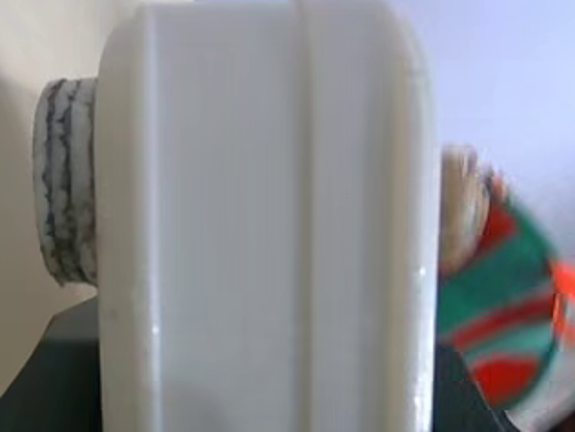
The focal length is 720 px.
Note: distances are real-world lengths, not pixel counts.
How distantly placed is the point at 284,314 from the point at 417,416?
14mm

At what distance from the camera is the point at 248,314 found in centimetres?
6.0

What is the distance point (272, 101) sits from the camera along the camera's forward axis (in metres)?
0.06

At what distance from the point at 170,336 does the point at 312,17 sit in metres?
0.03

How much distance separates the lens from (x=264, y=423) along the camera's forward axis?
60 millimetres

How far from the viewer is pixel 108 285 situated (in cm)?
6.0

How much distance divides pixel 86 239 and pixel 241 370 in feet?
0.07

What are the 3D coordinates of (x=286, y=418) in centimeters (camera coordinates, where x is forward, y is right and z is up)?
(6.0, 0.0, -1.7)

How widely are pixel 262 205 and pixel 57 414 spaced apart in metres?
0.03

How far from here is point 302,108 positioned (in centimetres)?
6.3

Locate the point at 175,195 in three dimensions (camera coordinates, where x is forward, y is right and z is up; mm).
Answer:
(61, -10, 2)

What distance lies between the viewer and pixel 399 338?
62 millimetres

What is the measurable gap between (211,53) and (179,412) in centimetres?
3.1

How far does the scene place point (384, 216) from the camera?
0.06 metres

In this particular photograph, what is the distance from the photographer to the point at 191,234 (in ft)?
0.20

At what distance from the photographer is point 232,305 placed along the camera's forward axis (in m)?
0.06

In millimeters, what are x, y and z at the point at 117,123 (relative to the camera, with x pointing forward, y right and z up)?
(62, -15, 8)
